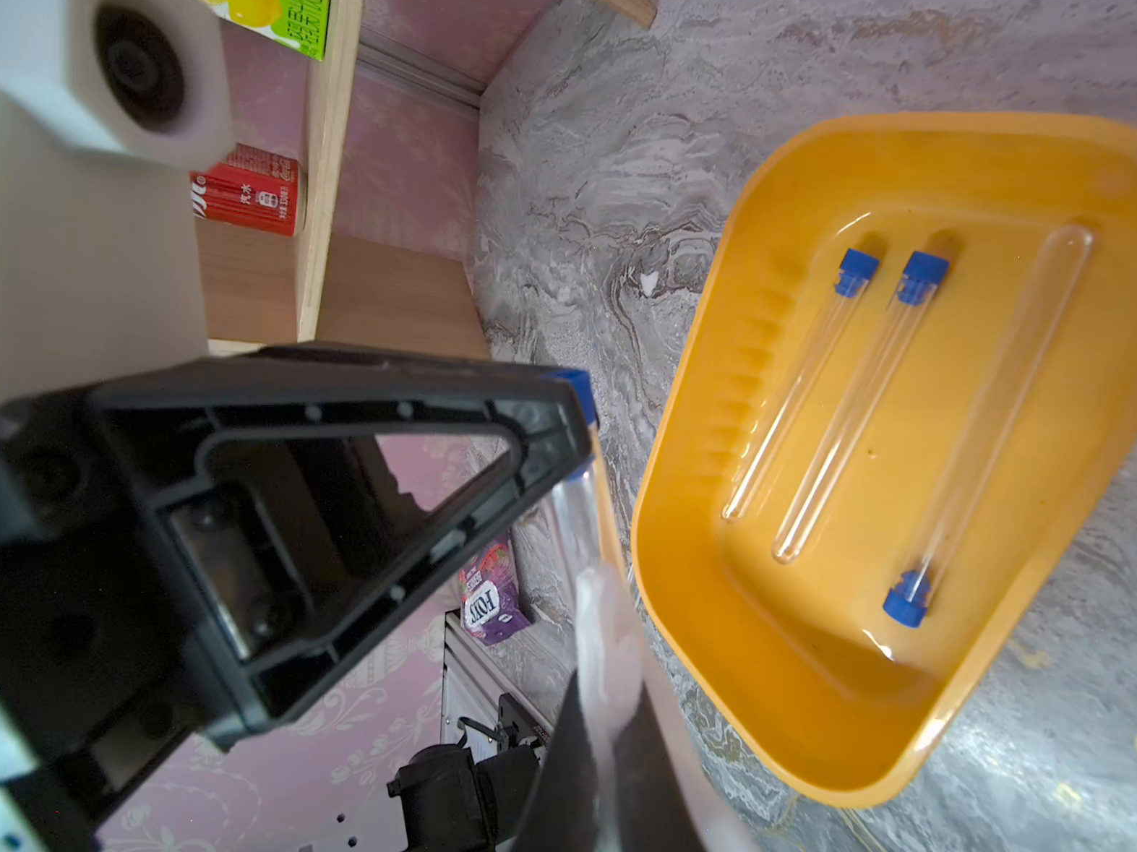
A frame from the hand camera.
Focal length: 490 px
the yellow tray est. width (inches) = 6.5
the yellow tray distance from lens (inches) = 10.6
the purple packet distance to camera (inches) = 21.3
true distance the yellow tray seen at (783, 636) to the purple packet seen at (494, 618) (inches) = 14.2
